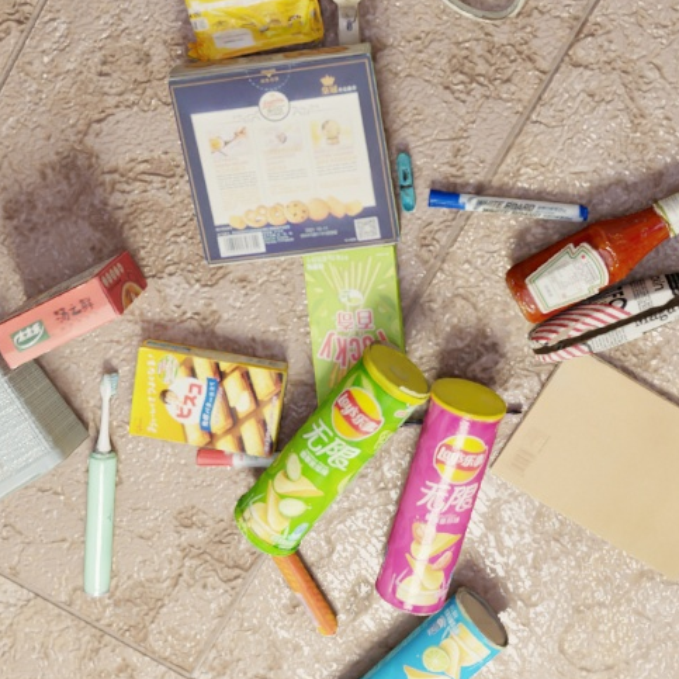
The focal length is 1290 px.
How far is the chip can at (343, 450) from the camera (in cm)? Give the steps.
Edges: (410, 359), (250, 542)
True size across the view ≈ 22.1 cm
Size in pixels = √((410 - 250)² + (542 - 359)²) = 243 px
Depth = focal length · true size / size in pixels = 1290 · 22.1 / 243 = 117.3 cm
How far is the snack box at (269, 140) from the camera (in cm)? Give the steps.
Edges: (184, 166), (385, 138)
True size across the view ≈ 18.1 cm
Size in pixels = √((385 - 184)² + (166 - 138)²) = 203 px
Depth = focal length · true size / size in pixels = 1290 · 18.1 / 203 = 115.0 cm
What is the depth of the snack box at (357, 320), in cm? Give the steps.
Edges: (305, 255), (319, 398)
True size across the view ≈ 13.4 cm
Size in pixels = √((319 - 305)² + (398 - 255)²) = 144 px
Depth = focal length · true size / size in pixels = 1290 · 13.4 / 144 = 120.0 cm
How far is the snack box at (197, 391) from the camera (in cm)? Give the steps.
Edges: (132, 387), (282, 411)
True size across the view ≈ 14.3 cm
Size in pixels = √((282 - 132)² + (411 - 387)²) = 152 px
Depth = focal length · true size / size in pixels = 1290 · 14.3 / 152 = 121.4 cm
